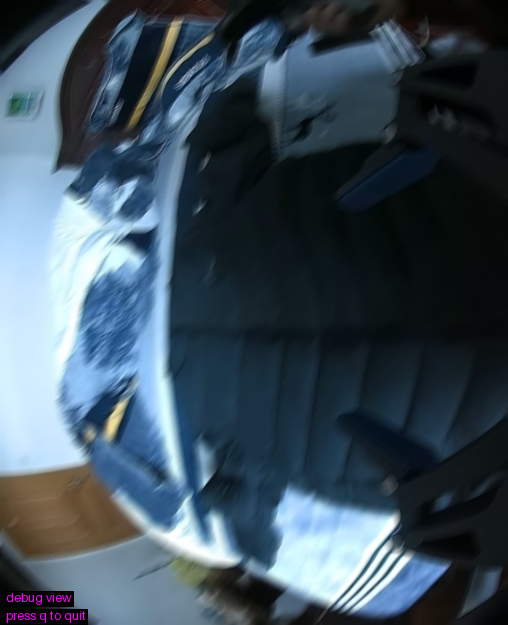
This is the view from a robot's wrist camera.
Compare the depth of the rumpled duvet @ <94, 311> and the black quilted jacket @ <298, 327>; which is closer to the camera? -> The black quilted jacket
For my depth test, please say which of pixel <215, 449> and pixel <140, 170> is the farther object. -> Pixel <140, 170>
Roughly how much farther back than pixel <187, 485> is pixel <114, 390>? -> 12.0 cm
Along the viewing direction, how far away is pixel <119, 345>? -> 67.1 cm
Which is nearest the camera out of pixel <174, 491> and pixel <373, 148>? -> Pixel <373, 148>
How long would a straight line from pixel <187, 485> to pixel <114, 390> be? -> 41.9 cm
